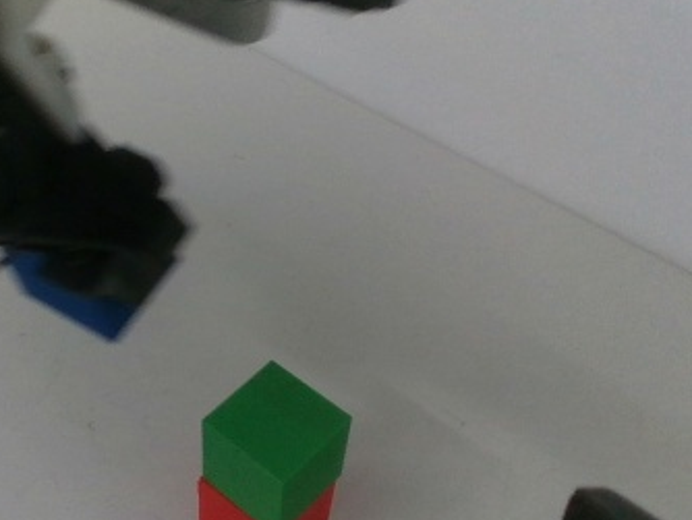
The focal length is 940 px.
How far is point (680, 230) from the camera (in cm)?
61.2
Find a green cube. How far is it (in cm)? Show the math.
Pixel: (274, 431)
Edges: (225, 494), (322, 397)
Span in pixels = sqrt((322 - 225)**2 + (494 - 397)**2) = 137 px
Real span ~ 6.6 cm
Distance from the camera = focal length * real span / span in pixels = 940 * 6.6 / 137 = 45.3 cm
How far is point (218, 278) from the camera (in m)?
0.611
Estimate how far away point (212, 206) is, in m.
0.654
